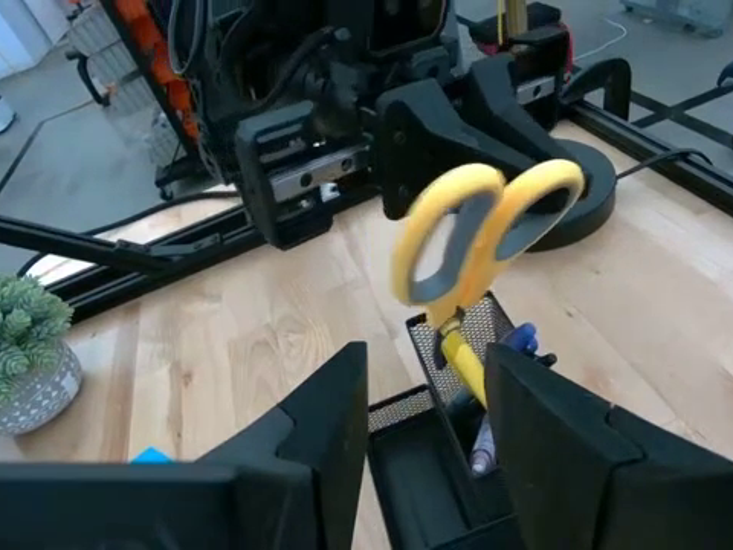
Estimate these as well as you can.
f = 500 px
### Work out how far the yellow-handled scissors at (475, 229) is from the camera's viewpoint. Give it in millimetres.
about 171mm

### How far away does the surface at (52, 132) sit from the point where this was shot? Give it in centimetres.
about 411.7cm

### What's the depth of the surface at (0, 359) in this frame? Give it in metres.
about 0.385m

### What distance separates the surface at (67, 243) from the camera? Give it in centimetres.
about 49.9cm

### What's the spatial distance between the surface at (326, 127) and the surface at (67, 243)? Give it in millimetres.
about 398mm

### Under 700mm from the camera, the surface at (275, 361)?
yes

